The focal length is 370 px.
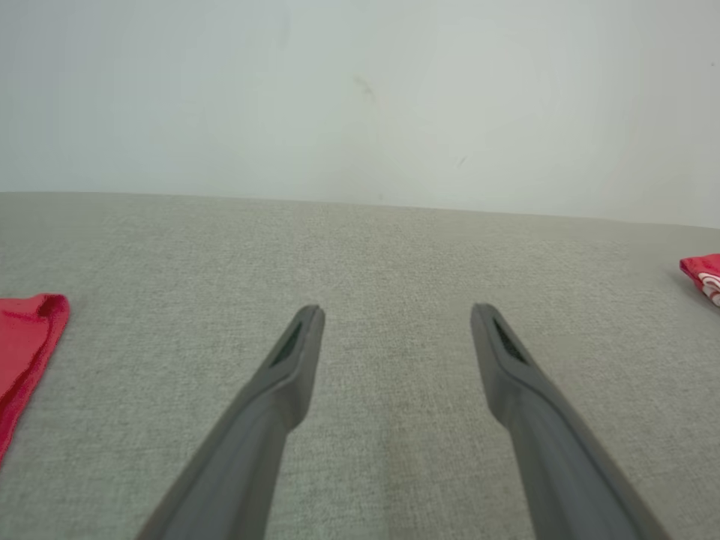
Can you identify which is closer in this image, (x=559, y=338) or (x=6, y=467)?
(x=6, y=467)

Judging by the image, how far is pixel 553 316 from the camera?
22.5cm

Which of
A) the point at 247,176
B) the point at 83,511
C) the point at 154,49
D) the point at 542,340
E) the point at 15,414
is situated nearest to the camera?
the point at 83,511

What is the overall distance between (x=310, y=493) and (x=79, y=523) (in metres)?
0.075

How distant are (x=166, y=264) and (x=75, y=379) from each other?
0.091 metres

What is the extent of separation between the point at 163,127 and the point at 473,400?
508mm

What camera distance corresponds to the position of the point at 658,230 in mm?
421

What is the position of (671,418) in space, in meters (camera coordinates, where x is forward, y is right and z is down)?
(0.168, 0.159, 0.076)

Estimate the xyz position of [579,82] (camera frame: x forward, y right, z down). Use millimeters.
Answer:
(526, 326, -281)

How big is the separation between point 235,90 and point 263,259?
0.330 meters

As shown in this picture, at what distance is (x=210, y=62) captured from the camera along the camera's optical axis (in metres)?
0.462

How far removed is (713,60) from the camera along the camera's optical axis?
531mm

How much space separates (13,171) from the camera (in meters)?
0.496

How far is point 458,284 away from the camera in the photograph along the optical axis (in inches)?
9.61

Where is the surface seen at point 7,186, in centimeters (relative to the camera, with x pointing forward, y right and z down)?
(50.4, -46.5, -11.1)

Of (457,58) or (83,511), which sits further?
(457,58)

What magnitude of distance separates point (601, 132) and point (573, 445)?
0.673 metres

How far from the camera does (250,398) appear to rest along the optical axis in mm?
74

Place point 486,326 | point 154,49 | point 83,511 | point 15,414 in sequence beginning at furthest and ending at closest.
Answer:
point 154,49 > point 15,414 > point 83,511 > point 486,326

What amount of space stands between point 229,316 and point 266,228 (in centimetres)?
10.9

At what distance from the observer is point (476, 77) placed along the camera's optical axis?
0.508 meters

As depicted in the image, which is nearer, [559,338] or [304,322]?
[304,322]

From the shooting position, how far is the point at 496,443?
15.1cm
